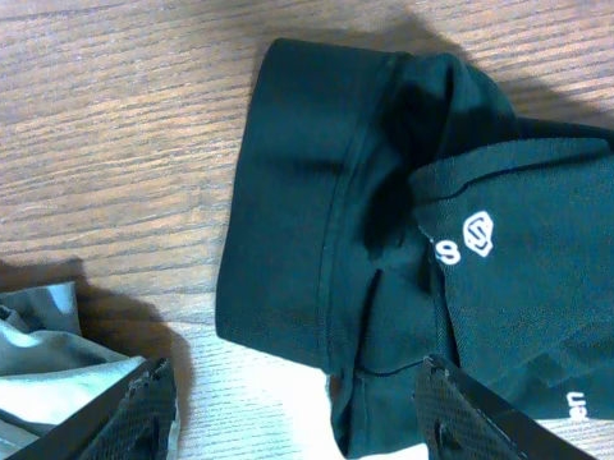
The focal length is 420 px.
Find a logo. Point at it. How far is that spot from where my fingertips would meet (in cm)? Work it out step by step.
Where the fingertips would meet: pixel (291, 377), depth ≈ 9.5 cm
Logo: pixel (479, 225), depth ≈ 18.0 cm
Forward = object depth − fingertip depth = 18.0 − 9.5 = 8.5 cm
Right of the fingertips ≈ 8.1 cm
Down from the fingertips ≈ -3.6 cm
Total distance = √(forward² + right² + down²) = √(8.5² + 8.1² + (-3.6)²) = 12.3 cm
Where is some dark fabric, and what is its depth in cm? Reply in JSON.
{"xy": [393, 155], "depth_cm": 22.2}
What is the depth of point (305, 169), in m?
0.228
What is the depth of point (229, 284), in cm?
23.2
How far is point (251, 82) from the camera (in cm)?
23.4
